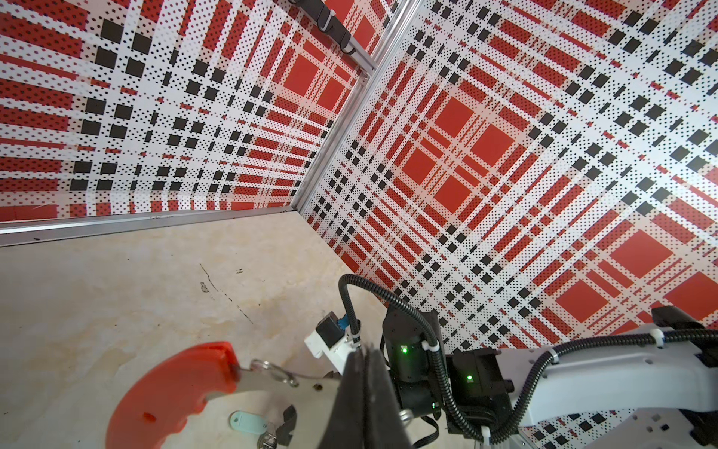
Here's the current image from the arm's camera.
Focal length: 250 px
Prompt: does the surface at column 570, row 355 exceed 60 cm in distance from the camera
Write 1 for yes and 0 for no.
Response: 0

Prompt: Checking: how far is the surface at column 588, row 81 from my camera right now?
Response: approximately 52.1 cm

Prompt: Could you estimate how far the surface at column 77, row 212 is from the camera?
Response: approximately 42.1 cm

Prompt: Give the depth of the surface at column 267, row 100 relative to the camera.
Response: approximately 54.0 cm

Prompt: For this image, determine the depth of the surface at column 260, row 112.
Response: approximately 55.1 cm

